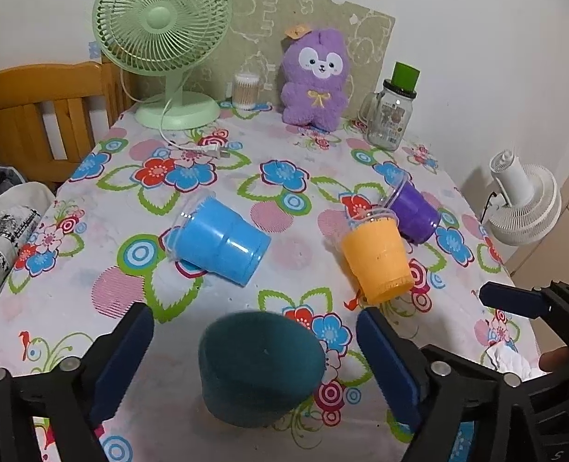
Question: Can you tell how far point (469, 199) is from the camera?
Answer: 34.9 inches.

Question: Can you tell how far point (29, 320) is from the camera?
Answer: 7.2 inches.

Question: Can you tell how far point (362, 142) is from the camera?
Answer: 22.5 inches.

Question: Can you tell how far point (480, 111) is from the camera?
Answer: 25.5 inches.

Question: Can you tell how far point (315, 13) is from the camera?
Answer: 18.7 inches.

Question: Can you tell how far point (306, 261) is from the camera?
Answer: 12.4 inches.

